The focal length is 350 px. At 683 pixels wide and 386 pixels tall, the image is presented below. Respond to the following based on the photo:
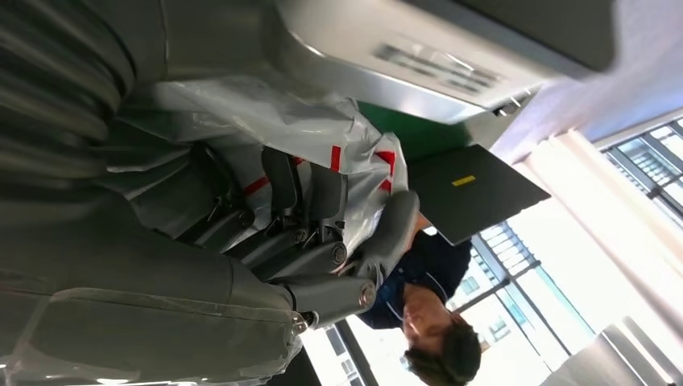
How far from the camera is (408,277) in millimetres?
1283

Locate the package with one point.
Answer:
(266,128)
